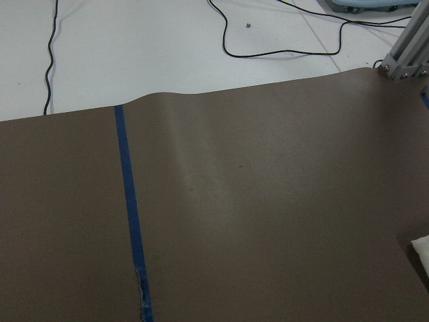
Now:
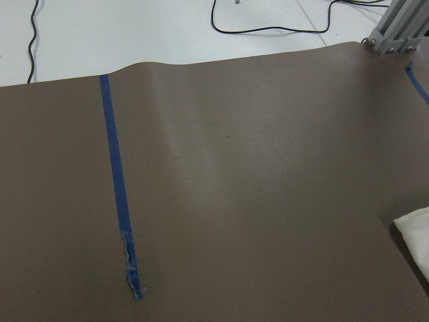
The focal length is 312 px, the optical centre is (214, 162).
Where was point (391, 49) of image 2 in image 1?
[405, 75]
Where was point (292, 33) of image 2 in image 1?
[303, 55]
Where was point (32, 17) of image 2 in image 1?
[49, 44]
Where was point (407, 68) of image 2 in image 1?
[422, 94]
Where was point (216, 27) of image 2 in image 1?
[227, 51]
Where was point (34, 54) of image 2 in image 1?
[51, 81]
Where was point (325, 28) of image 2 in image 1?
[336, 50]
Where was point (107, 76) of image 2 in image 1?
[121, 107]
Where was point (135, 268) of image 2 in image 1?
[149, 306]
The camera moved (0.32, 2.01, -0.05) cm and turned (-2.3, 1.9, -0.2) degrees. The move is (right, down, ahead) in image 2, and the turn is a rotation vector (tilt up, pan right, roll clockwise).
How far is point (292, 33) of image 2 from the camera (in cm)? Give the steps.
In image 1: (303, 55)
Lens distortion: small
With the camera's turn undone = (303, 55) rotated by (2.3, -1.9, 0.2) degrees = (294, 42)
Disparity in y = 42 − 33 = 9 px, too small to triangulate
Estimated depth ≈ 61.7 cm
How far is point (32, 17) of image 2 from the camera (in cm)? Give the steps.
In image 1: (49, 44)
Lens distortion: small
With the camera's turn undone = (49, 44) rotated by (2.3, -1.9, 0.2) degrees = (33, 26)
Disparity in y = 26 − 17 = 9 px, too small to triangulate
Estimated depth ≈ 56.3 cm
